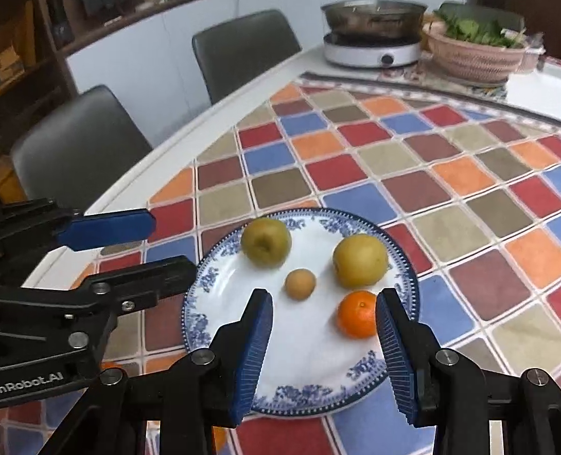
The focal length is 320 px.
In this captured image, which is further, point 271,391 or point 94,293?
point 271,391

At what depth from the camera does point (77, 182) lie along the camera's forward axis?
2.429 ft

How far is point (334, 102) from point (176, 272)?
0.52 meters

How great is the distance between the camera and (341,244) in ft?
0.90

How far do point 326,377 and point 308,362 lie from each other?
0.84 inches

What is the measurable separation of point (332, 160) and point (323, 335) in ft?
0.84

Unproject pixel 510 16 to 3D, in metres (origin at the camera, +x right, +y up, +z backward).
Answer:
(0.836, 0.801, -0.756)

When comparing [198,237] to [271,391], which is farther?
[198,237]

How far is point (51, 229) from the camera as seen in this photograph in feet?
0.44

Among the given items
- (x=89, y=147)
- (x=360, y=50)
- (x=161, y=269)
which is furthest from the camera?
(x=89, y=147)

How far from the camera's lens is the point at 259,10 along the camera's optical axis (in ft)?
4.03

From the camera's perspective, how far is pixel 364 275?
0.842 ft

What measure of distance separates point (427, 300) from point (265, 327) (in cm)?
20.5

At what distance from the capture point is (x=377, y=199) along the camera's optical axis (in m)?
0.36

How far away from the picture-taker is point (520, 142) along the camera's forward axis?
38.8 cm

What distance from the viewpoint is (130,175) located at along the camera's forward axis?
1.690 feet

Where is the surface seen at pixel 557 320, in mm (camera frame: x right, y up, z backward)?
(255, -94, -204)

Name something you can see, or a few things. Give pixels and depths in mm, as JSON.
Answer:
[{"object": "small tan fruit", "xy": [300, 284], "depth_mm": 277}, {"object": "orange", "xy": [356, 313], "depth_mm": 235}, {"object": "blue-and-white plate", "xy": [309, 383], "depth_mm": 228}]
